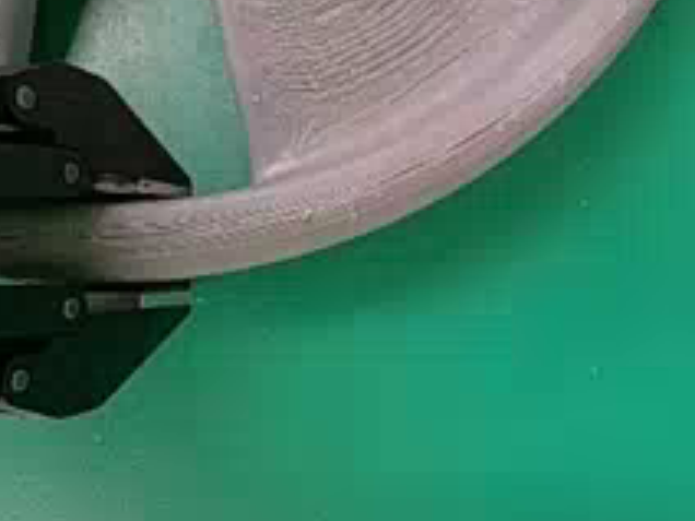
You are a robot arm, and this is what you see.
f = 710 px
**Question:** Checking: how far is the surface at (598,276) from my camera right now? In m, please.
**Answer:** 0.216 m or so.

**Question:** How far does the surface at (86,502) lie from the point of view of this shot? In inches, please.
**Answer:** 8.6 in or so.

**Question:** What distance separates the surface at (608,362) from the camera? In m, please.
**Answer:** Roughly 0.216 m from the viewpoint.

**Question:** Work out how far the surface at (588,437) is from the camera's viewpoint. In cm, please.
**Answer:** Looks like 21.5 cm.

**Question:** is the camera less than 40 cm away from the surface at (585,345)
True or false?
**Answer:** True.

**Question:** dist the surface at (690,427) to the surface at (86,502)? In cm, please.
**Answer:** approx 18.3 cm

